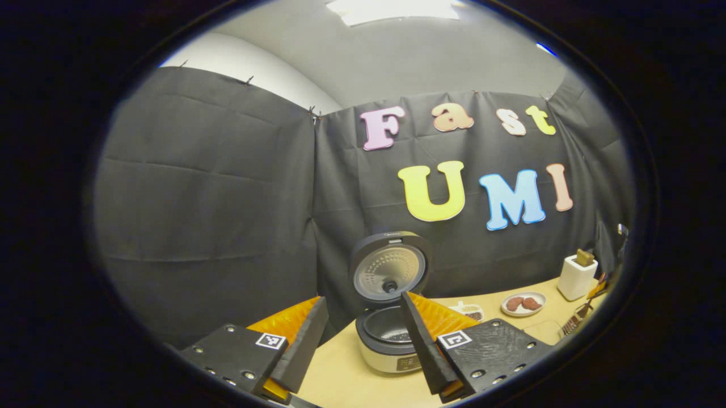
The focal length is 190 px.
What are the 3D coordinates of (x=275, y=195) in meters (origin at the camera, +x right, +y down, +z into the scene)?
(-0.473, -0.066, 0.892)

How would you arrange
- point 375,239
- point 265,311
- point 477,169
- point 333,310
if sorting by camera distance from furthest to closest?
point 333,310 → point 477,169 → point 265,311 → point 375,239

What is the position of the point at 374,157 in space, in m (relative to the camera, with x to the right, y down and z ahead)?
(0.064, -0.331, 1.046)

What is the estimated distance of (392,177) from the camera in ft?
3.218

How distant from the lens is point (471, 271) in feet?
2.497

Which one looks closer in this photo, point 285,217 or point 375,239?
point 375,239

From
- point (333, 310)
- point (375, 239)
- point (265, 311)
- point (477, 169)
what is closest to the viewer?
point (375, 239)

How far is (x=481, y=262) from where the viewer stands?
0.748 m

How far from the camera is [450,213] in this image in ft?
2.714

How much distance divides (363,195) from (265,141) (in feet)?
2.252

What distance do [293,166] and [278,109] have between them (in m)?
0.507

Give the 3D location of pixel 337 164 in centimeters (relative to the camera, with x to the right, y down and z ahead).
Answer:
(-16.4, -30.6, 112.6)

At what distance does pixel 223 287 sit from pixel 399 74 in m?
3.341

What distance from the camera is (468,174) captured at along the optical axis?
0.838 metres

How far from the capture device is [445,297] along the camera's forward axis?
78.7cm

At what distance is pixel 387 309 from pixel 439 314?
17.37 inches

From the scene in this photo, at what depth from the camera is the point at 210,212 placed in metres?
0.558

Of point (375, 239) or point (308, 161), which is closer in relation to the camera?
point (375, 239)

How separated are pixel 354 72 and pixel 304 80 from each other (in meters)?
0.793

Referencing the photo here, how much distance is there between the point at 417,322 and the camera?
0.092 metres

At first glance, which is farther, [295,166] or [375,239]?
[295,166]

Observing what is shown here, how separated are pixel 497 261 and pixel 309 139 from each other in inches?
58.64

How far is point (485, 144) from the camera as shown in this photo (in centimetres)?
81.6
